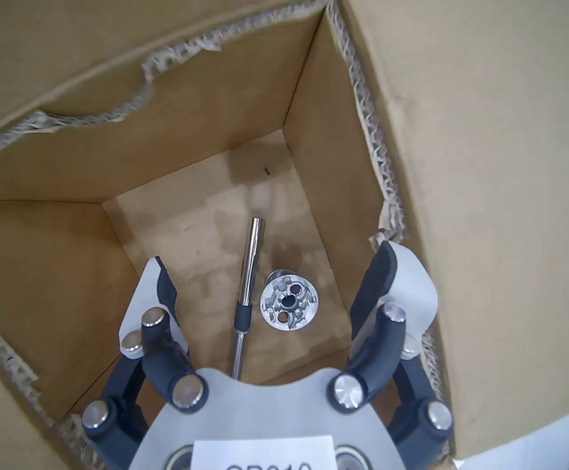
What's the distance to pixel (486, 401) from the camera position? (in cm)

12.3 cm, roughly.

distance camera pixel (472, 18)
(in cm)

Somewhere near 8.3 cm.

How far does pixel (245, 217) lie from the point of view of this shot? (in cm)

24.8 cm.

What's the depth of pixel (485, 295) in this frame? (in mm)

About 109 mm from the camera.

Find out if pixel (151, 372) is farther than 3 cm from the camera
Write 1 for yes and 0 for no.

1

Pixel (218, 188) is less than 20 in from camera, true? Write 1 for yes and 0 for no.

1

